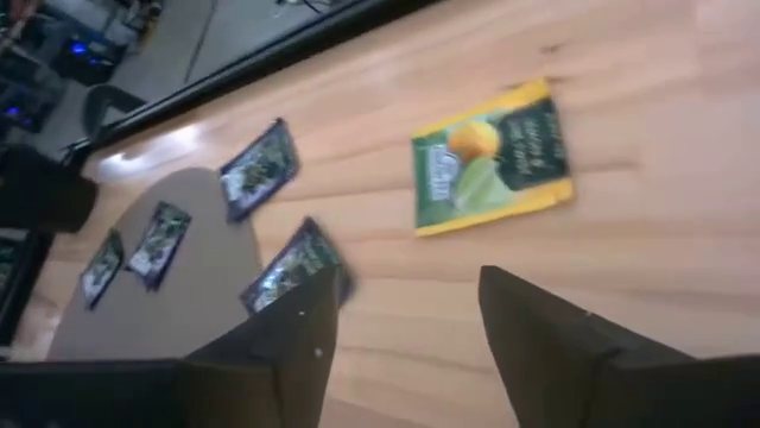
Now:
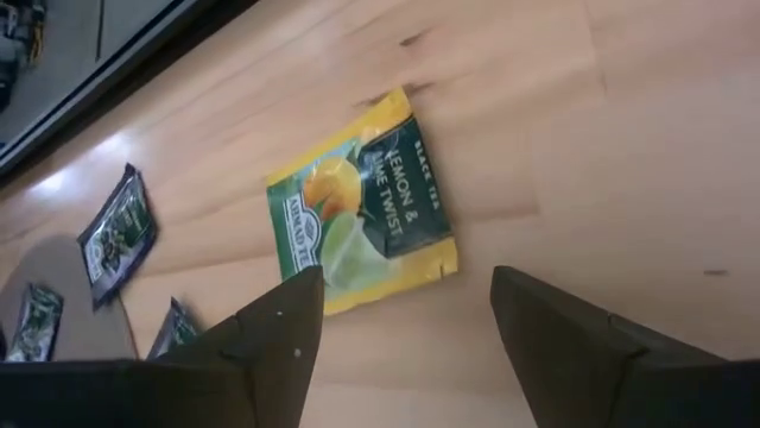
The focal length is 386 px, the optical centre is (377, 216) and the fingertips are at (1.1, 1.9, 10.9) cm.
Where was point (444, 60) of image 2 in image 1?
[578, 63]
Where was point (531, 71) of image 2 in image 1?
[648, 75]
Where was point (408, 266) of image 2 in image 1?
[528, 196]
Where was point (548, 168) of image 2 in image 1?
[653, 139]
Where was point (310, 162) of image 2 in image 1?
[455, 123]
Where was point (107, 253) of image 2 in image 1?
[248, 181]
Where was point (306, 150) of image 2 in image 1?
[452, 115]
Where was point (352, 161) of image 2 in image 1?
[492, 124]
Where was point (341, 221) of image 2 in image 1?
[478, 163]
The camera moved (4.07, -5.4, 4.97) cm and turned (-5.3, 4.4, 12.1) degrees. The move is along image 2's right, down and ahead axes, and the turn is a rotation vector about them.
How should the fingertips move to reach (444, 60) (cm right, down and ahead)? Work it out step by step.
Match in image 1: (578, 63)
Lens distortion: small
Without the rotation = (578, 63) rotated by (5.3, -4.4, -12.1) degrees = (510, -11)
Disparity in y = -11 - 60 = -71 px
Pixels from centre = -11 - 216 = -227 px
Depth = (focal length · move down - pixels from centre · move ahead) / disparity = (386 · (-5.4) - (-227) · 4.97) / (-71) = (-2084.4 - (-1128.19)) / (-71) = -956.21 / (-71) = 13.5 cm
Right of the camera = (x - centre x) · depth / focal length = (444 - 377) · 13.5 / 386 = 2.3 cm
Down from the camera = (y - centre y) · depth / focal length = (60 - 216) · 13.5 / 386 = -5.5 cm
From the fingertips = (right, down, depth) - fingertips = (2.3, -5.5, 13.5) - (1.1, 1.9, 10.9) = (1.2, -7.4, 2.6) cm
Between the fingers? no
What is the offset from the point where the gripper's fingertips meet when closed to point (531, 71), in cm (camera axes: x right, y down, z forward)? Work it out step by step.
Match in image 1: (648, 75)
Lens distortion: small
Without the rotation = (648, 75) rotated by (5.3, -4.4, -12.1) degrees = (579, -10)
Disparity in y = -10 - 71 = -81 px
Pixels from centre = -10 - 216 = -226 px
Depth = (focal length · move down - pixels from centre · move ahead) / disparity = (386 · (-5.4) - (-226) · 4.97) / (-81) = (-2084.4 - (-1123.22)) / (-81) = -961.18 / (-81) = 11.9 cm
Right of the camera = (x - centre x) · depth / focal length = (531 - 377) · 11.9 / 386 = 4.7 cm
Down from the camera = (y - centre y) · depth / focal length = (71 - 216) · 11.9 / 386 = -4.5 cm
From the fingertips = (right, down, depth) - fingertips = (4.7, -4.5, 11.9) - (1.1, 1.9, 10.9) = (3.6, -6.4, 1.0) cm
Between the fingers? no
